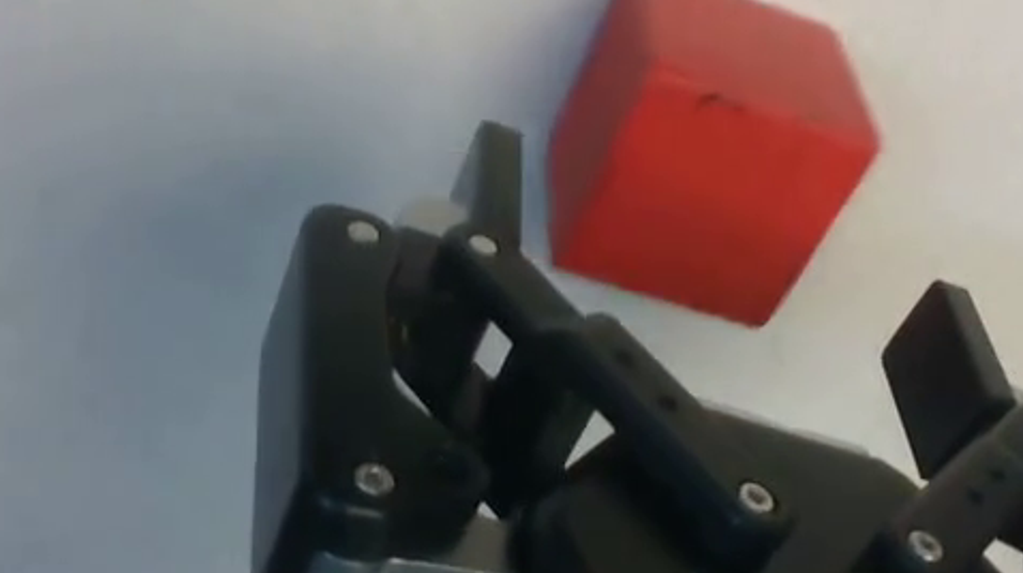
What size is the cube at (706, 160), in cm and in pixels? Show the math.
Real size ≈ 6.9 cm
Opposite edges: (654, 295), (768, 5)
Size in pixels = √((768 - 654)² + (295 - 5)²) = 312 px
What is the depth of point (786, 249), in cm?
26.9
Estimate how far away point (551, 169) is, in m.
0.299
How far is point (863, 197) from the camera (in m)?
0.321
